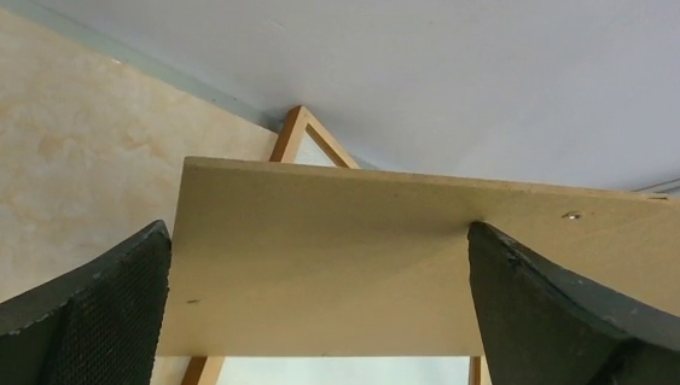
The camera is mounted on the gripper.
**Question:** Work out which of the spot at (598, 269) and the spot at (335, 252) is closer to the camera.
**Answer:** The spot at (335, 252).

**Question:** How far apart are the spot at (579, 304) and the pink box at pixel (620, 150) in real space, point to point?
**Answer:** This image doesn't seem to have a pink box in it.

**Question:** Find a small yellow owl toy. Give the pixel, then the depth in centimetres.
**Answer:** I don't see the small yellow owl toy anywhere in the frame.

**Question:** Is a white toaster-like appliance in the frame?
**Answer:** No.

